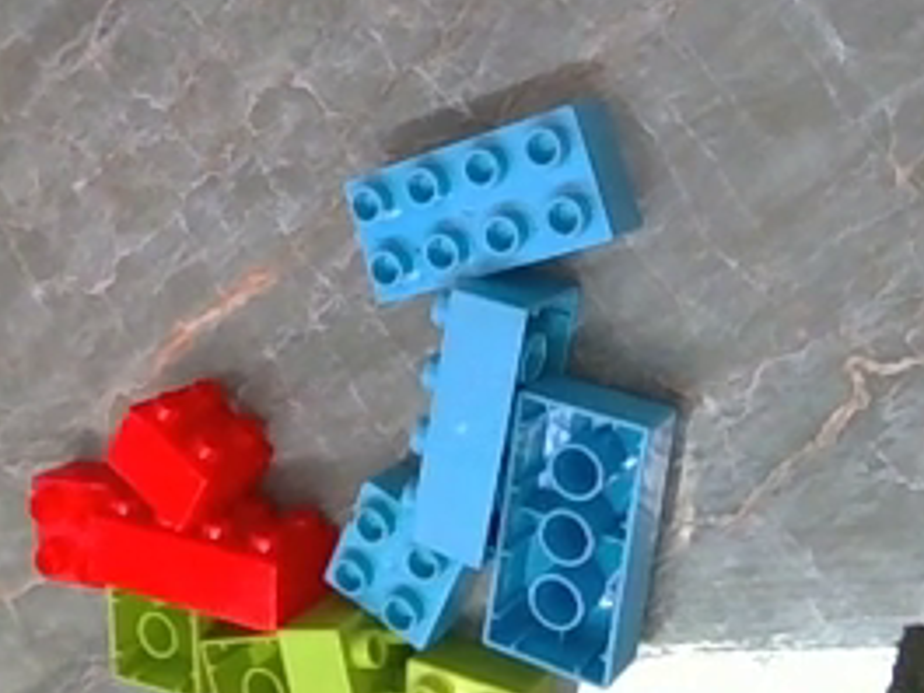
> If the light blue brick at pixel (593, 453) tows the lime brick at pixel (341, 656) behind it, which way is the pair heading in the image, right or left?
right
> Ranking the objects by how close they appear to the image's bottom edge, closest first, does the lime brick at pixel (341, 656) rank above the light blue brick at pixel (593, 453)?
yes
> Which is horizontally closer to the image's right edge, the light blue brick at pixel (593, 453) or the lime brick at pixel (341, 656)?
the light blue brick
